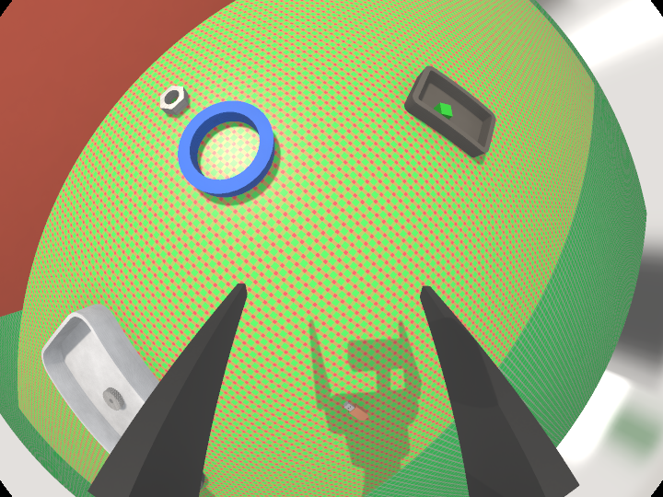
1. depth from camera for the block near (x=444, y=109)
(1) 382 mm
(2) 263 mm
2
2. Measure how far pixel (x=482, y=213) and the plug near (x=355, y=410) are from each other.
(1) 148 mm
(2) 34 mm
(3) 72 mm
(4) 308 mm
4
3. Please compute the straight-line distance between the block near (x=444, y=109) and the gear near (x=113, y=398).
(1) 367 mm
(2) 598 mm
2
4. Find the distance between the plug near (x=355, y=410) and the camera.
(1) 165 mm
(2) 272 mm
2
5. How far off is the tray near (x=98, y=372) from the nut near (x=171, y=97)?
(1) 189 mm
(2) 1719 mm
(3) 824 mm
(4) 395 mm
4
